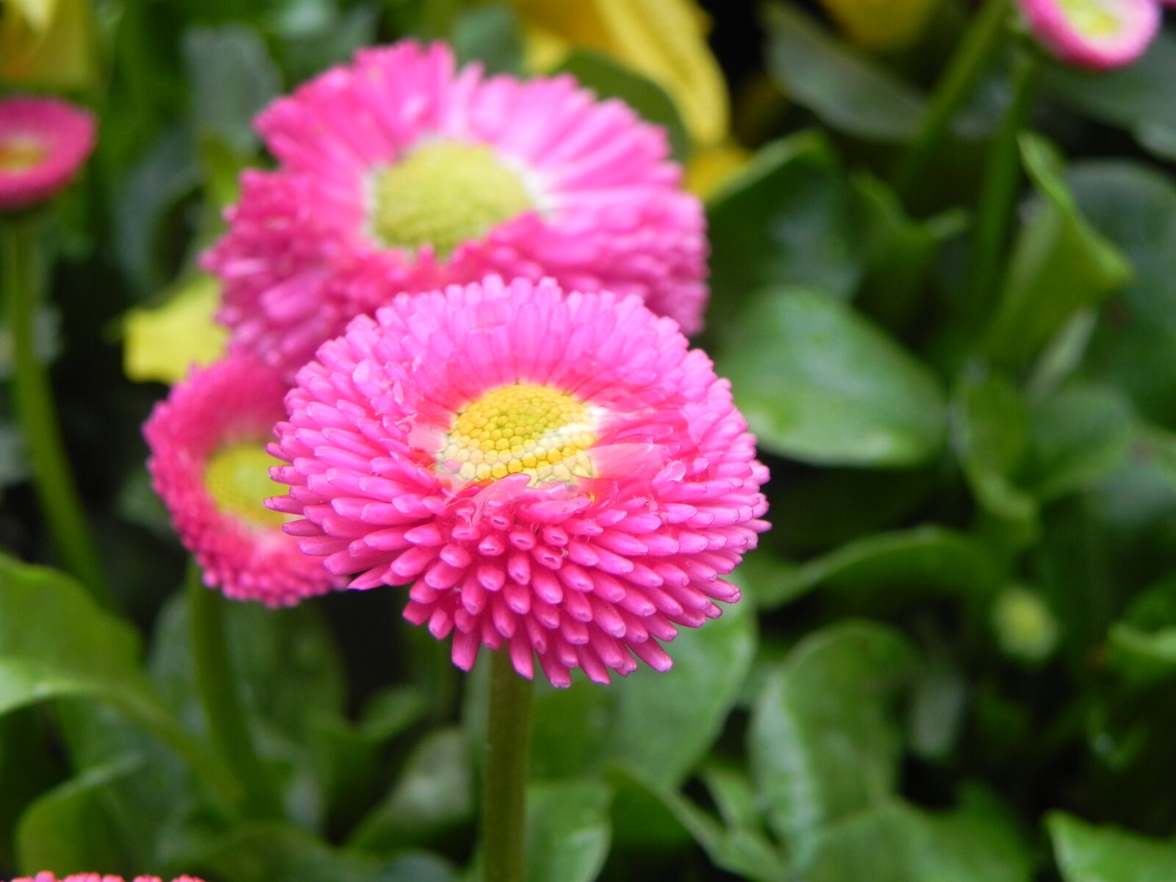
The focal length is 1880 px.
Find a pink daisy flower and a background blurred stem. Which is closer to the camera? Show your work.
Pink daisy flower: pixel (448, 198), depth ~ 16.1 cm
Background blurred stem: pixel (999, 191), depth ~ 20.6 cm
Depths: 16.1 < 20.6
Answer: pink daisy flower
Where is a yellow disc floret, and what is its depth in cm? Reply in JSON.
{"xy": [445, 197], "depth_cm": 16.2}
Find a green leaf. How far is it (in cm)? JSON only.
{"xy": [819, 709], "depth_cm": 18.5}
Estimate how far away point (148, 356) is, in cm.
19.3
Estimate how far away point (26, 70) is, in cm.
19.2
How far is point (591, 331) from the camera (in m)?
0.129
